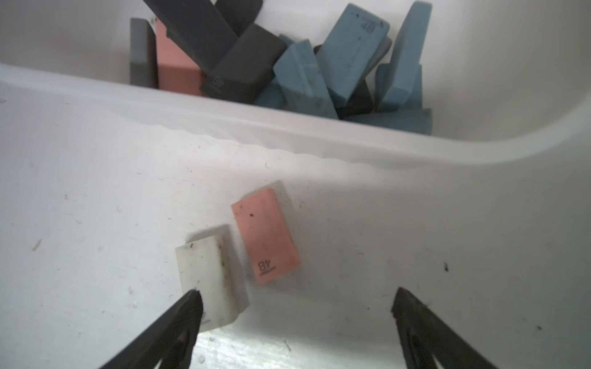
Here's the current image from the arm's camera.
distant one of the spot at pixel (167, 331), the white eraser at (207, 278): The white eraser at (207, 278).
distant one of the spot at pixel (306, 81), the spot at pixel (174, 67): The spot at pixel (174, 67).
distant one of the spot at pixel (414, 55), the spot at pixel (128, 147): The spot at pixel (128, 147).
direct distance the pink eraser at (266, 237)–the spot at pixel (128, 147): 4in.
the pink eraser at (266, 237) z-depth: 4in.
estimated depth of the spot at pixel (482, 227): 5in.
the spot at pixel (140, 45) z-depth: 5in.
